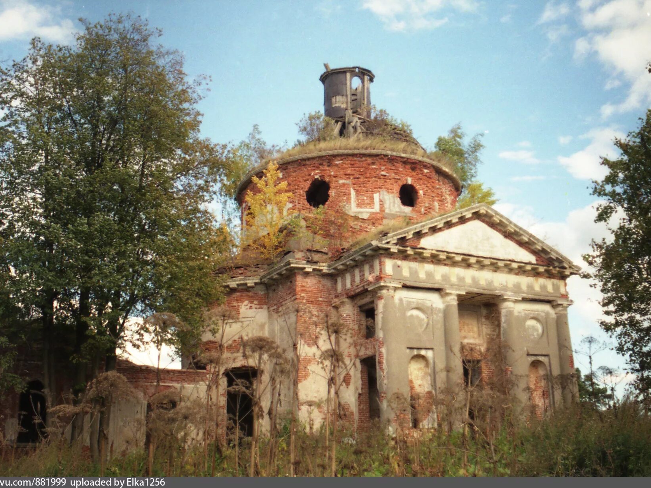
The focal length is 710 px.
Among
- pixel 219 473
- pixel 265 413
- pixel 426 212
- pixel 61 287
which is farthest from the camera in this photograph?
pixel 426 212

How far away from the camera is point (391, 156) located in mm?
23516

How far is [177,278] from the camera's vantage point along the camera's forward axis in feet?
57.0

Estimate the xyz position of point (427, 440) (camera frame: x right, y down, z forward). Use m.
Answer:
(2.14, 4.13, 14.81)

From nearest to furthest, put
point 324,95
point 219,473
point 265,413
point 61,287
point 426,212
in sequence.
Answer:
point 219,473 < point 61,287 < point 265,413 < point 426,212 < point 324,95

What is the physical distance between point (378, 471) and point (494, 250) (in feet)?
31.4

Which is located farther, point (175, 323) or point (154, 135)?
point (154, 135)

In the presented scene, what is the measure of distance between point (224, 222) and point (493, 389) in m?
10.6

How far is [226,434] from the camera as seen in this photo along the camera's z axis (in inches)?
615

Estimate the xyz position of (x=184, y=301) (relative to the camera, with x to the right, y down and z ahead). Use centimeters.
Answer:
(-351, 142, 1756)

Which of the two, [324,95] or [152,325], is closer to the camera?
[152,325]

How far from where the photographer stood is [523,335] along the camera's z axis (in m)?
20.6

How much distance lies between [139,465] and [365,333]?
7.81 meters

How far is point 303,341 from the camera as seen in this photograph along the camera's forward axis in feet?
64.7

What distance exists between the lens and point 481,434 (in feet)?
44.7

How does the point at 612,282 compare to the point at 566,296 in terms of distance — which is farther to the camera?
the point at 566,296

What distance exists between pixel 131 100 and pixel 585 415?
44.0ft

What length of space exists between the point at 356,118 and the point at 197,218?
10.2 metres

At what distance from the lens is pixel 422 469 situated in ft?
38.7

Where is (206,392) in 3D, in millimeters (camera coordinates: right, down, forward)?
(-2033, 2555, 12101)

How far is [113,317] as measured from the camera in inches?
648

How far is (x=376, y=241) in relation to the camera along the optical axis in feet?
61.4

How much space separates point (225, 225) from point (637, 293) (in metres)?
12.3
